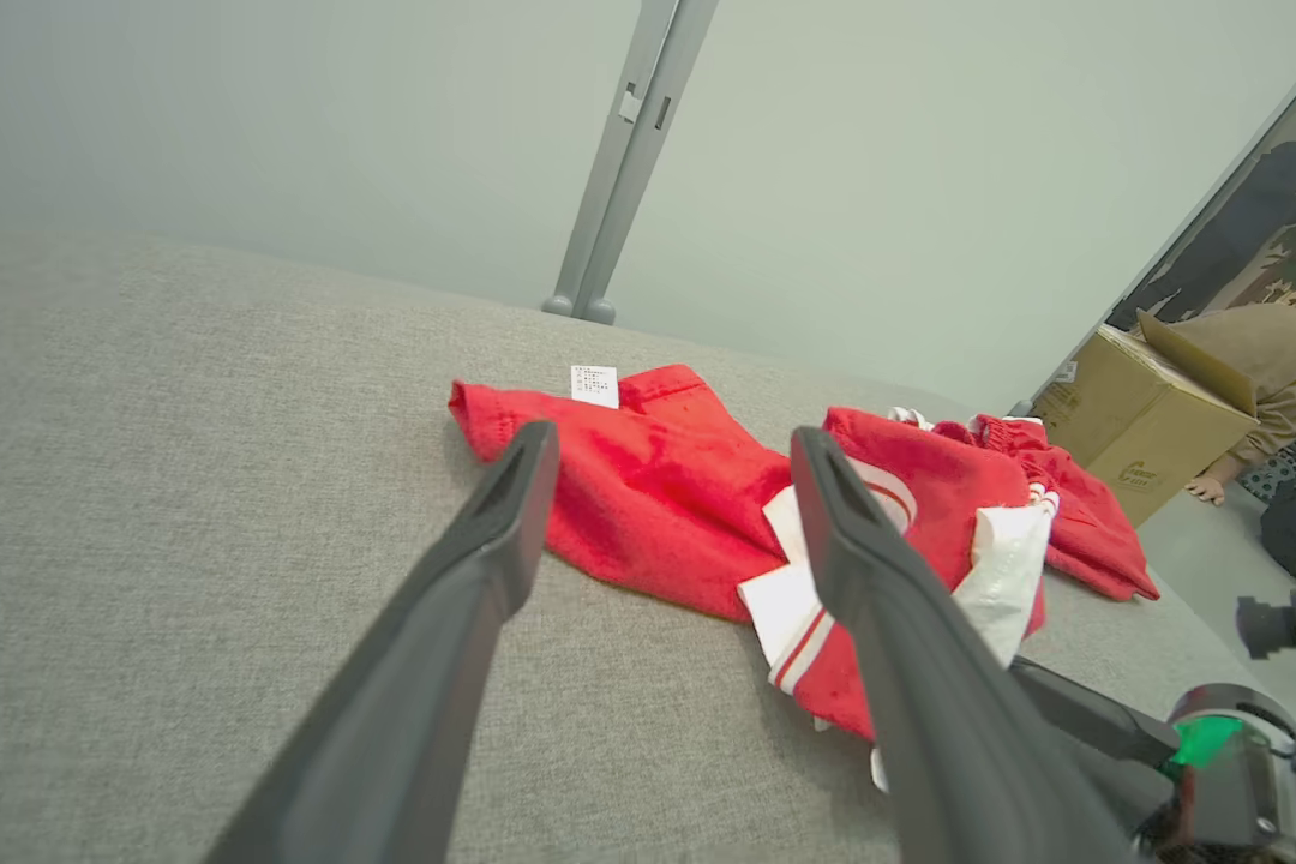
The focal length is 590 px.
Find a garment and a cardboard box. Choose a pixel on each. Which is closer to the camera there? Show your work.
Garment: pixel (1272, 340), depth ≈ 181.0 cm
Cardboard box: pixel (1150, 415), depth ≈ 109.2 cm
Comparison: 109.2 < 181.0
Closer: cardboard box
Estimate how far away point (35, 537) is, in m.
0.175
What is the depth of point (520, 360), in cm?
35.4
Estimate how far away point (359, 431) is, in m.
0.260
